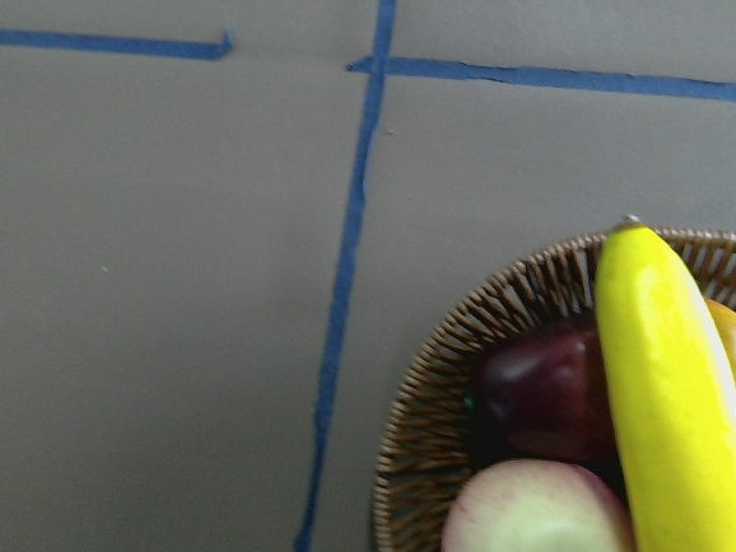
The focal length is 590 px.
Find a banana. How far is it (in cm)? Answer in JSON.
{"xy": [680, 427], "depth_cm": 19.0}
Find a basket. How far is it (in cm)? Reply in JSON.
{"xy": [425, 462], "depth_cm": 27.2}
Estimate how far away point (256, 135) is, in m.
0.327
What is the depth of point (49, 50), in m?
0.348
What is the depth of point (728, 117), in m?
0.297
